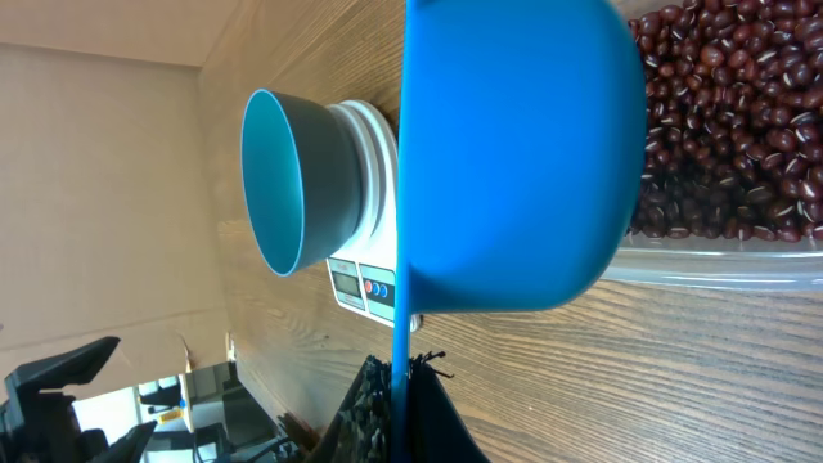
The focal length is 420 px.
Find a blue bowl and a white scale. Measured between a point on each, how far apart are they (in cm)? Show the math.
Blue bowl: pixel (298, 154), depth ≈ 30.6 cm
White scale: pixel (361, 263), depth ≈ 42.4 cm
Offset in the image plane ≈ 9.5 cm
Depth offset = 42.4 - 30.6 = 11.8 cm
Straight-line distance = √(offset in the image plane² + depth offset²) = √(9.5² + 11.8²) = 15.1 cm
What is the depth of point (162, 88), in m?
0.875
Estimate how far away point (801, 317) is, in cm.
16.9
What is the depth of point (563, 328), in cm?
26.3
